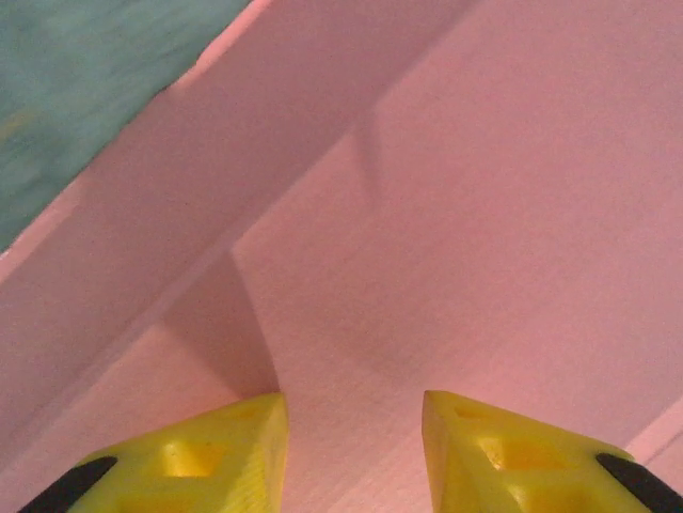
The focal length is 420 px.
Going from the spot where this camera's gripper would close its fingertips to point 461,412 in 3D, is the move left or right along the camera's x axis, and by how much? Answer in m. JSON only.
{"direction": "right", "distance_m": 0.020}

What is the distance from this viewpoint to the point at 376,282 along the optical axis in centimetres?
9.6

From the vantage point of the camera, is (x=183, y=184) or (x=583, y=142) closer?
(x=183, y=184)

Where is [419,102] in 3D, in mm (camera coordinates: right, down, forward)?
(15, -32, 85)

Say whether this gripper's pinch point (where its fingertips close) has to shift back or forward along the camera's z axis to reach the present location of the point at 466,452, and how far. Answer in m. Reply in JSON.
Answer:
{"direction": "back", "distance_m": 0.029}

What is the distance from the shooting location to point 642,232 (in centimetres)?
11.4

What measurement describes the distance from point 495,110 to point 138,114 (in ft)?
0.23

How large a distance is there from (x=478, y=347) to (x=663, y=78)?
8.0 centimetres

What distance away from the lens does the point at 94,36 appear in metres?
0.07

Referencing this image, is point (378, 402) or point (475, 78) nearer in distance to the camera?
point (475, 78)

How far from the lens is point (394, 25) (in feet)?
0.26

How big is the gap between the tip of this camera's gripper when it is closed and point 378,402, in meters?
0.02

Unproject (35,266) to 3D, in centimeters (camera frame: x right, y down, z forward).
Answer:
(-5.6, 0.2, 7.5)

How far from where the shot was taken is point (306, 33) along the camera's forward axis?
0.07 metres

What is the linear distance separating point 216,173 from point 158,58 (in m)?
0.02

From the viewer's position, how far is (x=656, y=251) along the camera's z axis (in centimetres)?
11.8

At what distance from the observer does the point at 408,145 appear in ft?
0.29

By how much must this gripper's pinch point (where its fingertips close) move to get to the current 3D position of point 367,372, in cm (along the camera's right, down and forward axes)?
(0.4, -0.6, 1.1)

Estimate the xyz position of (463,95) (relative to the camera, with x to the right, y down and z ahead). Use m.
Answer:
(0.025, -0.034, 0.087)

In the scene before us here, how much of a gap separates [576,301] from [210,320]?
0.316ft

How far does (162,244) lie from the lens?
0.08 m

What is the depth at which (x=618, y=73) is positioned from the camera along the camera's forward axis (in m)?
0.10

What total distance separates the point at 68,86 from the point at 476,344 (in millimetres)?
103

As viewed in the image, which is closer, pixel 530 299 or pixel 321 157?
pixel 321 157
